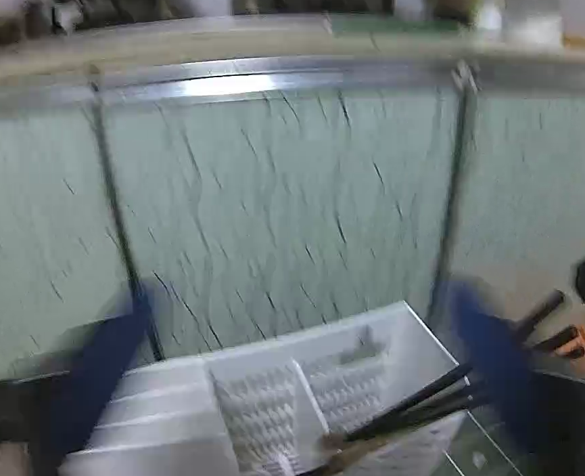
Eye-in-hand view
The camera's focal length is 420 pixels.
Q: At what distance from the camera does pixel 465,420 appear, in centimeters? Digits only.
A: 37.8
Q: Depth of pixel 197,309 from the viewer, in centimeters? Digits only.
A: 60.5
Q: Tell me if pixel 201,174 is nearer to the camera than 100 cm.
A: Yes
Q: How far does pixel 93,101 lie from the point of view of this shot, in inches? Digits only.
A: 16.9
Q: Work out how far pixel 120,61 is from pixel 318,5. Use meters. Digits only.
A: 0.438
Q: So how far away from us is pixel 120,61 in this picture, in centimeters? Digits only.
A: 41.5
